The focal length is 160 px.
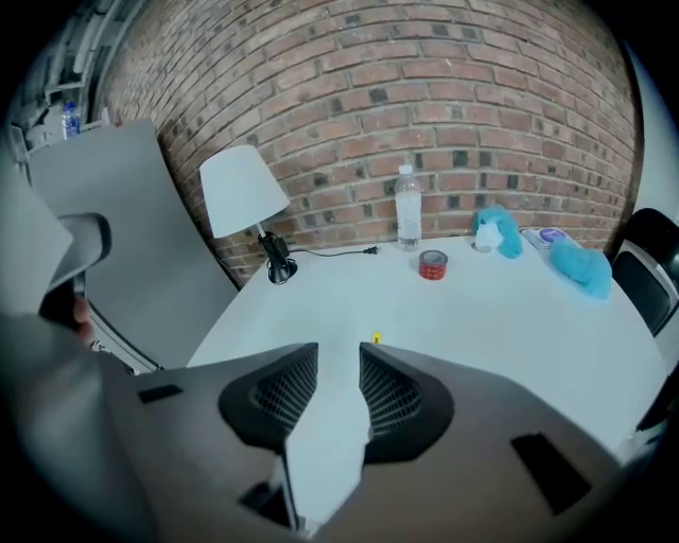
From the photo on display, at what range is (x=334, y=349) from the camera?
0.866ft

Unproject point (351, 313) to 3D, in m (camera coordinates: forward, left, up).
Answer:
(0.318, -0.030, -0.092)

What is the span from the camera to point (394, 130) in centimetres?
30.3

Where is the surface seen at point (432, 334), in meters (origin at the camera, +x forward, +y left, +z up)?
(0.235, -0.160, -0.111)

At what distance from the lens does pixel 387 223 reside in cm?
45.7

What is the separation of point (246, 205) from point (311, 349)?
0.321 m

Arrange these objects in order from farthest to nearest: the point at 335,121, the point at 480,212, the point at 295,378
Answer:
the point at 480,212, the point at 335,121, the point at 295,378

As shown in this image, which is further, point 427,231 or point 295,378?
point 427,231

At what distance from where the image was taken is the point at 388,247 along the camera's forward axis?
467 millimetres

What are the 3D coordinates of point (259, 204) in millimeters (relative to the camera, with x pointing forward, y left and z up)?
(308, 164, 135)

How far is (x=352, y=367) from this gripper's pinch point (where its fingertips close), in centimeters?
16.6

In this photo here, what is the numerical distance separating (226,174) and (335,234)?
34.8 cm

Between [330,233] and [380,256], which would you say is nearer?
[380,256]

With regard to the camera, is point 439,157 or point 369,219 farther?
point 369,219

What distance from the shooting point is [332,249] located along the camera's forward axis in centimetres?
54.2

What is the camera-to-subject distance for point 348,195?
431mm

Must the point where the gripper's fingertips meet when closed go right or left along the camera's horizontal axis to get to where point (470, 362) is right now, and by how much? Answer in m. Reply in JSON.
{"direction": "right", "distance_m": 0.207}

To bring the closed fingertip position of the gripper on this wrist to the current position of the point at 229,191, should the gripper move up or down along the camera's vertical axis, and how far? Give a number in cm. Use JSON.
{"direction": "up", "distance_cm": 21.2}

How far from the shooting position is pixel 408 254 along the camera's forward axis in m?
0.420

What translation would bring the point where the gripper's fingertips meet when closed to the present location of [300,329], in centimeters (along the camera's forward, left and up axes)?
(20.9, 6.8, -7.3)

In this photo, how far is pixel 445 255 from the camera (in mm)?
318

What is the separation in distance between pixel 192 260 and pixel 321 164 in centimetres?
61.6

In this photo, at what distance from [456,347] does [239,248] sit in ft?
2.624

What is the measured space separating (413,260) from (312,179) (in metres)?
0.355

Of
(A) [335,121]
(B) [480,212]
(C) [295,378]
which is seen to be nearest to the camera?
(C) [295,378]

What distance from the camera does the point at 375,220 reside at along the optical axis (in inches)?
18.09

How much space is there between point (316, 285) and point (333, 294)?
0.201 ft
